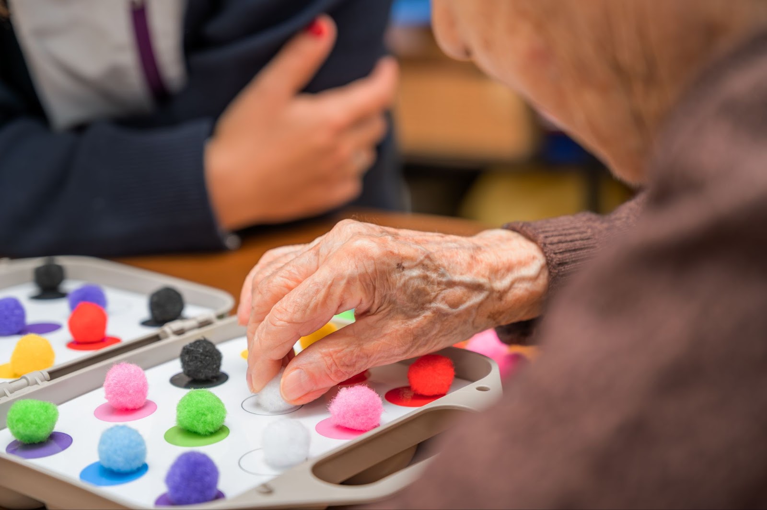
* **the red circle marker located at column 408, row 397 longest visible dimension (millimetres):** 34
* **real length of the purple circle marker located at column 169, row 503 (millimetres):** 34
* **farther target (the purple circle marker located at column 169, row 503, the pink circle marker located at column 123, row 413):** pink circle marker
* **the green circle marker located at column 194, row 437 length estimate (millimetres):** 34
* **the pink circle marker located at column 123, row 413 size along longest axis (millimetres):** 35
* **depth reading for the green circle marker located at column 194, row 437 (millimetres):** 631
